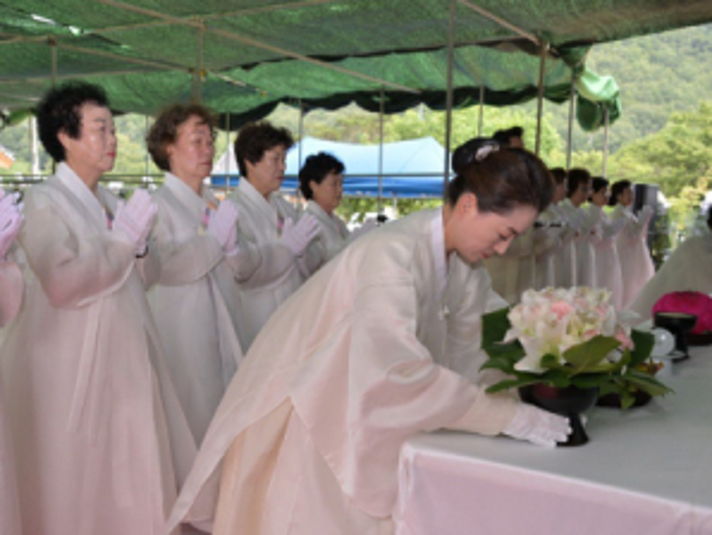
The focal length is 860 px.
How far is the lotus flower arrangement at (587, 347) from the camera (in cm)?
171.8
